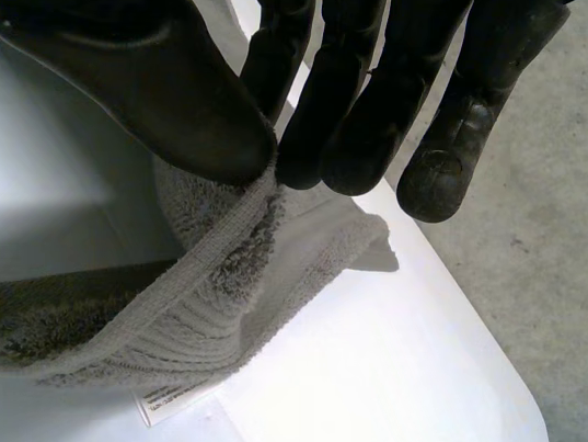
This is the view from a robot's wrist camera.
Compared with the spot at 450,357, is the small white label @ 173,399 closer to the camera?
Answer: yes
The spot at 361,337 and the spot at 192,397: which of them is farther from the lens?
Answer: the spot at 361,337
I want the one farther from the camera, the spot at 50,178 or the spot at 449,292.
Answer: the spot at 449,292
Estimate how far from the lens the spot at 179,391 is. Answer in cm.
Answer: approx. 17.3 cm
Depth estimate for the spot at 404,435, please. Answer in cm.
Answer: approx. 29.2 cm
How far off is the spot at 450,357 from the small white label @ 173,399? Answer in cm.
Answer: approx. 36.7 cm
